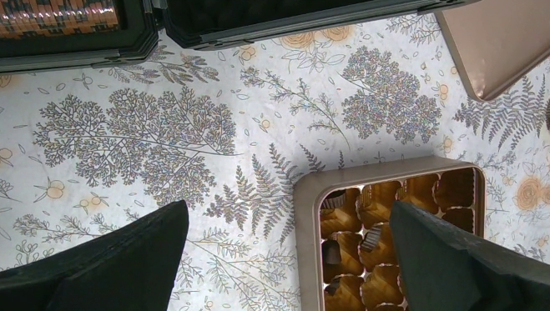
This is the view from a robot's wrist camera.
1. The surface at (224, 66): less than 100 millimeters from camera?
No.
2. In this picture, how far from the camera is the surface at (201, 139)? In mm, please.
319
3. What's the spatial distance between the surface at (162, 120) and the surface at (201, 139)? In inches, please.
1.4
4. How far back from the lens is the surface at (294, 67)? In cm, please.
33.3
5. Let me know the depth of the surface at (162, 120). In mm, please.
308
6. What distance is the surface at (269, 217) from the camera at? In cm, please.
34.6
